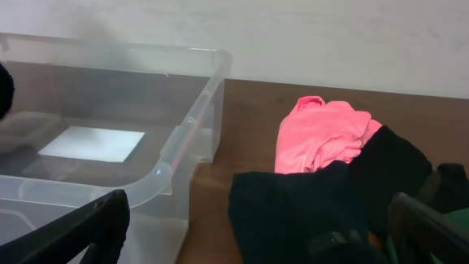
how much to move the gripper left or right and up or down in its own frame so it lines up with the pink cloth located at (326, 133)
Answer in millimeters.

right 89 millimeters and down 94 millimeters

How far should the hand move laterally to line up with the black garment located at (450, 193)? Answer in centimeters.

right 19.4 centimeters

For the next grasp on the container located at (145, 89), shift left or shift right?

left

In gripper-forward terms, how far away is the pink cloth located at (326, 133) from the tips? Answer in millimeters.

237 millimeters

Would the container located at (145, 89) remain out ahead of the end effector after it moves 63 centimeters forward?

no

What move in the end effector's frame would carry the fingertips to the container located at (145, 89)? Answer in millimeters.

left 172 millimeters, down 57 millimeters and forward 305 millimeters

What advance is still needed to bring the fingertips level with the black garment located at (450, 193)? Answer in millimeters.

138 millimeters

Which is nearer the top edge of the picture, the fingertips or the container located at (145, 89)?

the container located at (145, 89)

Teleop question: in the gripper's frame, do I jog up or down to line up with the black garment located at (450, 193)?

down

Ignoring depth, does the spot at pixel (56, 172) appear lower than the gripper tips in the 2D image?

no

